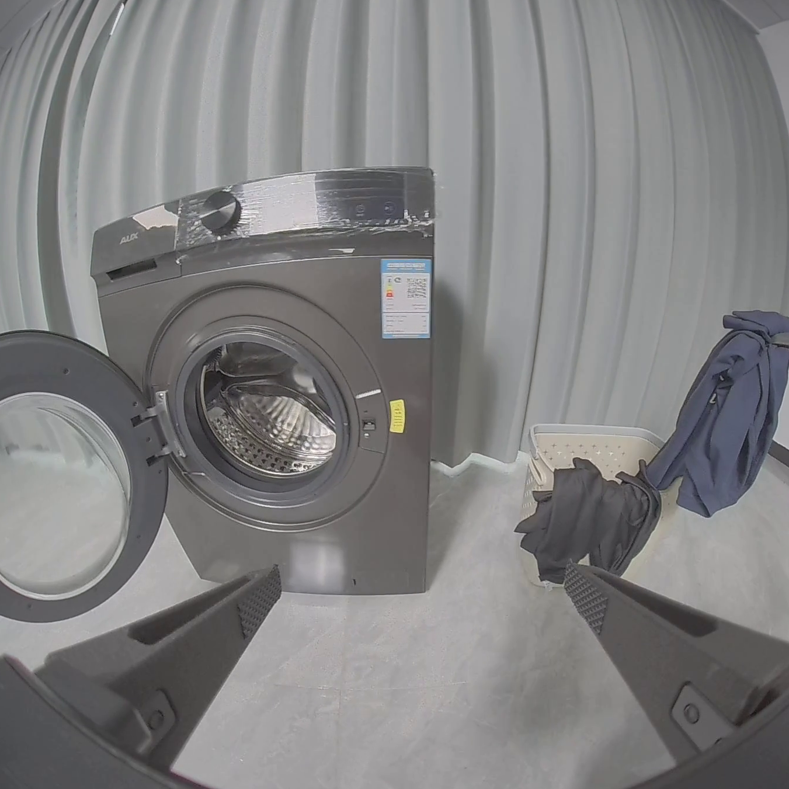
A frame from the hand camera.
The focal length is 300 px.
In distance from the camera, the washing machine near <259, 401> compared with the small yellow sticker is farther.
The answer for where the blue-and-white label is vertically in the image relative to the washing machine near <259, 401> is up.
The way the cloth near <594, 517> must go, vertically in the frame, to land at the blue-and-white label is up.
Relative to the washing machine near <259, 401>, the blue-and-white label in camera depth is closer.
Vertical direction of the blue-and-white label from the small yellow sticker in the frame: up
